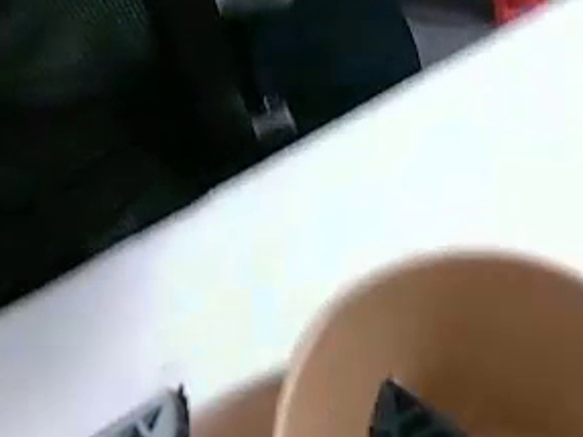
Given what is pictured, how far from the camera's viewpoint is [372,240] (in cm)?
36.5

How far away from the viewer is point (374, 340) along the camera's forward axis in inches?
7.31

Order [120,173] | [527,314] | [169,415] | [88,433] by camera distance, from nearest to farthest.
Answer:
[169,415] < [527,314] < [88,433] < [120,173]

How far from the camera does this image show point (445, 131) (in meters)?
0.387

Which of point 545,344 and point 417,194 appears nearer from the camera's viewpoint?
point 545,344

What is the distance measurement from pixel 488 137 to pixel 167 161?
0.636ft

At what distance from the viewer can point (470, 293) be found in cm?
18.1

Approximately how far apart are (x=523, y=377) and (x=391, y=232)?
0.175 m

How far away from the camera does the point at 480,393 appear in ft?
0.664

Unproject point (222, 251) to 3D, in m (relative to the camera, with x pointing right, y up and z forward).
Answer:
(-0.028, -0.013, 0.371)

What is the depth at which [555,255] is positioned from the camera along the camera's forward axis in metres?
0.354

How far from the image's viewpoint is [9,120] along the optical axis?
462 mm

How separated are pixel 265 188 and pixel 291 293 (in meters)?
0.050

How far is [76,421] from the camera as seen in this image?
0.348 meters

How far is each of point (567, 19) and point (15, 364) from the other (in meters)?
0.274

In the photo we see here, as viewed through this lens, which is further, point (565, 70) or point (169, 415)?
point (565, 70)

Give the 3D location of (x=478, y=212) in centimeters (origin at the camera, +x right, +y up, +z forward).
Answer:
(7.2, 0.2, 36.7)

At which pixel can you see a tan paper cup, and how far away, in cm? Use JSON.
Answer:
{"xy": [502, 409], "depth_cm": 20.4}
